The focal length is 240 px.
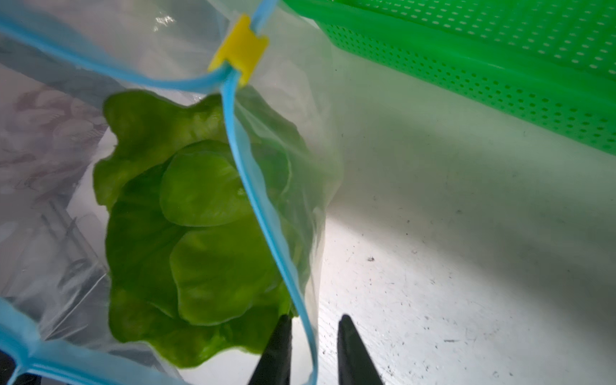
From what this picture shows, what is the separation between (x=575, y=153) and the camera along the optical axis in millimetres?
181

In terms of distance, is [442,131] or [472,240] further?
[442,131]

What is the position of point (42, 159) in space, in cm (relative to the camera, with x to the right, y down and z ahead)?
(-50.1, -5.9, 46.3)

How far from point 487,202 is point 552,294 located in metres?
0.072

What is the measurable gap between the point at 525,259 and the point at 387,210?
106mm

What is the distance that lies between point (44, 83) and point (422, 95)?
0.608 m

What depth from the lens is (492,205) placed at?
19.6 cm

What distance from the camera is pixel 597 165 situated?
0.572 feet

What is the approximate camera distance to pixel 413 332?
20.1 cm

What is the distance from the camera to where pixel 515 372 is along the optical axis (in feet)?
0.563

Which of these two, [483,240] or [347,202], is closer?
[483,240]

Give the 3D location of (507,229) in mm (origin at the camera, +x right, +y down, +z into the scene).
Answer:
(158, 27, 189)

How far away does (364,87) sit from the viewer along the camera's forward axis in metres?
0.262

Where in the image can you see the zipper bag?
(321, 171)

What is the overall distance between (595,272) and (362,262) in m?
0.161

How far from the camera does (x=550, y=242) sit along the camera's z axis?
17.7 centimetres

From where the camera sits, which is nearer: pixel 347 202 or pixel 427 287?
pixel 427 287

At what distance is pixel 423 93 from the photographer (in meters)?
0.235
